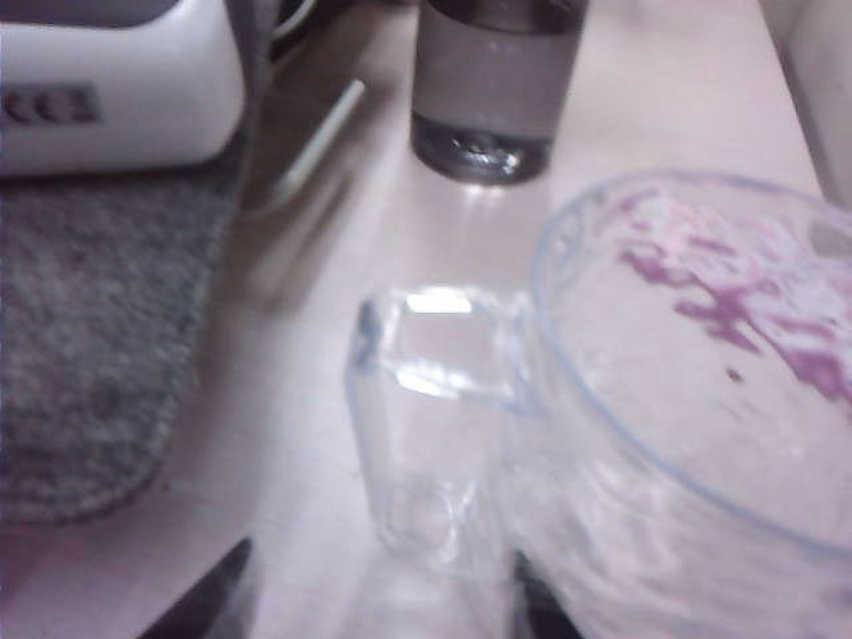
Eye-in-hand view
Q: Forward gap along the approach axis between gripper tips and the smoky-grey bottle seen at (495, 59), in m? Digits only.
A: 0.198
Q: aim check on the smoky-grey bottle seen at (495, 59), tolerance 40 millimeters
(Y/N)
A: N
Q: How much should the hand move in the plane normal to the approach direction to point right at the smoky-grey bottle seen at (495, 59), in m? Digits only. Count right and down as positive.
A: (0.031, -0.054)
